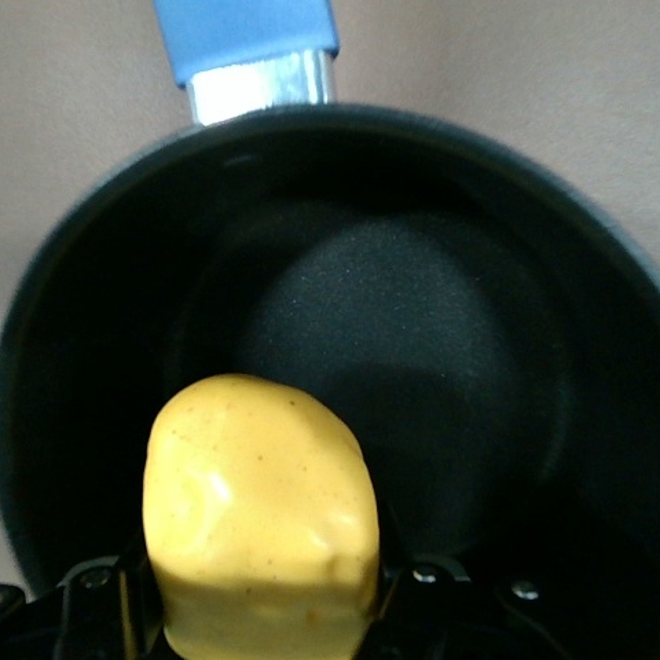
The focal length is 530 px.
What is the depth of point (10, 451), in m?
0.138
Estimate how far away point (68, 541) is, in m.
0.154
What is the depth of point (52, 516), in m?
0.150
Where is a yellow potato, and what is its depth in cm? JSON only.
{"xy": [260, 519], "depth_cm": 11.1}
